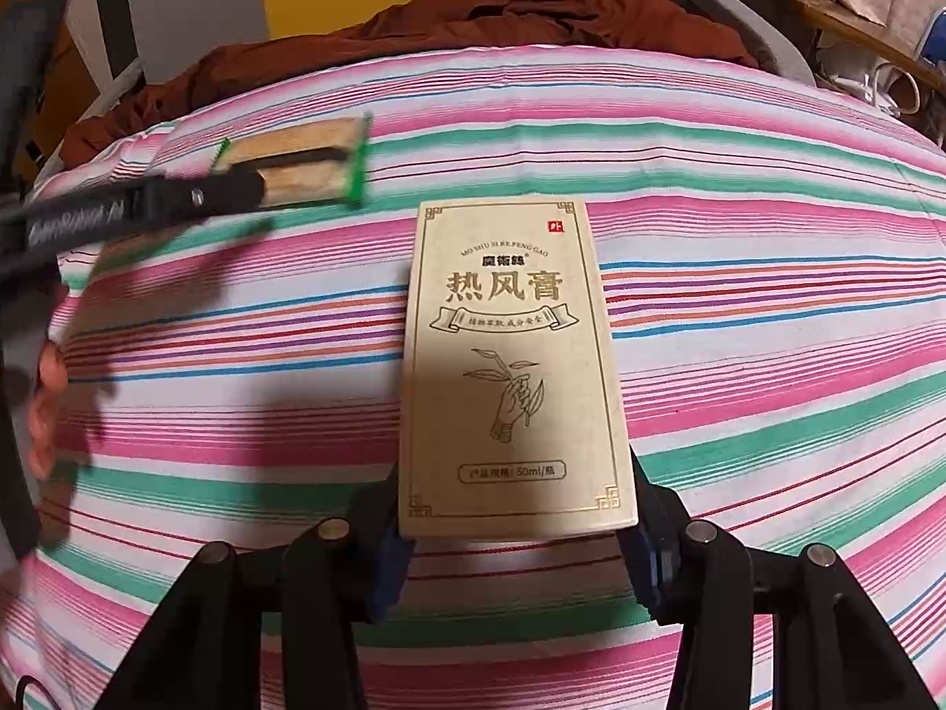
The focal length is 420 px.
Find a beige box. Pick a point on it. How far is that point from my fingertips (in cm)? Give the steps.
Where the fingertips would meet: at (519, 453), depth ~ 12.9 cm
Beige box: at (512, 365), depth ~ 9.6 cm
Forward = object depth - fingertip depth = 9.6 - 12.9 = -3.3 cm
Right of the fingertips ~ -0.2 cm
Down from the fingertips ~ -3.0 cm
Straight-line distance = sqrt(forward**2 + right**2 + down**2) = sqrt((-3.3)**2 + (-0.2)**2 + (-3.0)**2) = 4.5 cm
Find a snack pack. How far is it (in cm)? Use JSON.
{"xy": [312, 183], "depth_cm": 18.0}
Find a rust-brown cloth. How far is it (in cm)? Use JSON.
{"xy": [519, 7], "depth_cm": 36.0}
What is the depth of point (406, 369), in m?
0.10
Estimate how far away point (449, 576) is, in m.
0.12
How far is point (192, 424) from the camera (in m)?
0.14
